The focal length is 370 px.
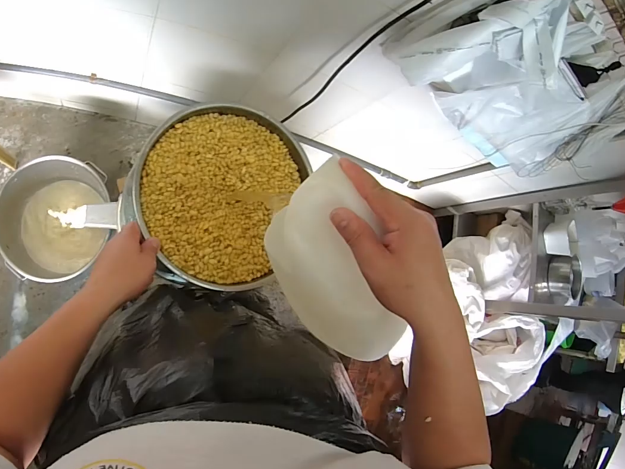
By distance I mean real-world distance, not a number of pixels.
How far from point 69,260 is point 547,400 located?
360.3cm

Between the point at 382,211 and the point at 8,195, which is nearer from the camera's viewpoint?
the point at 382,211

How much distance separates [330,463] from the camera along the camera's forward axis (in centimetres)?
23.2

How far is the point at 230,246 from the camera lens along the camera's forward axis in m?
0.556

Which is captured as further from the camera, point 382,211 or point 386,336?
point 386,336

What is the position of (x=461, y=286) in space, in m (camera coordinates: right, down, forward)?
(0.578, 0.180, 1.314)

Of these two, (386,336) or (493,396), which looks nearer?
(386,336)

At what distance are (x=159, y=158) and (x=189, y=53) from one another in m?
0.478

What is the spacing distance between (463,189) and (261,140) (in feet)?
3.853

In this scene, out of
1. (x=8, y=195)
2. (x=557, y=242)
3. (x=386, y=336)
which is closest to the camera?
(x=386, y=336)

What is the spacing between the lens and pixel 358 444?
27.4 cm

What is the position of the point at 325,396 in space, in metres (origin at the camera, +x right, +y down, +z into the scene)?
(0.018, 0.148, 0.320)

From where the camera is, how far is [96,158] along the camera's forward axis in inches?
49.40

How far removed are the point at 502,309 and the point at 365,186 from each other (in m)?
1.524

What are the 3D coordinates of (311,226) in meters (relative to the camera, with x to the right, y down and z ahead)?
(0.000, -0.008, 0.345)

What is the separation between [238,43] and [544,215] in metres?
1.261

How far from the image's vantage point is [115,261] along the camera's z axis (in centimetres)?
40.7

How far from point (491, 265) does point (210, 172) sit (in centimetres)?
128.2

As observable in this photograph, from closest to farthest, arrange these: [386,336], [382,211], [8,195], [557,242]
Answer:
[382,211]
[386,336]
[8,195]
[557,242]

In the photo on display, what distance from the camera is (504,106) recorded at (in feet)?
2.373

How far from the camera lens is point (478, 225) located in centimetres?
166.9

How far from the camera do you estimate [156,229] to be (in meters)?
0.501

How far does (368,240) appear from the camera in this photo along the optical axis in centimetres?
31.7
